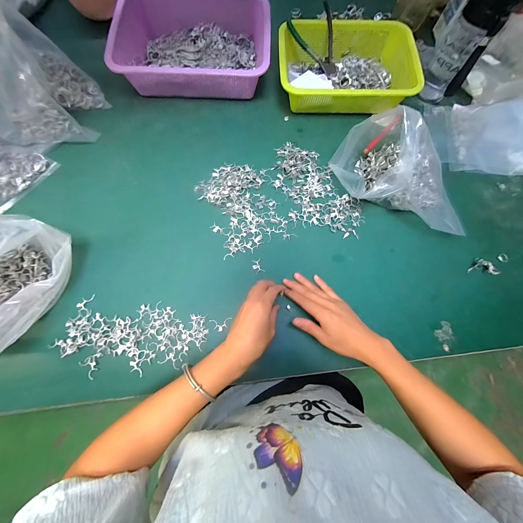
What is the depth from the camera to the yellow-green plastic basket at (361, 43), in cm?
51.1
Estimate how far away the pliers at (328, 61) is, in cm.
50.1
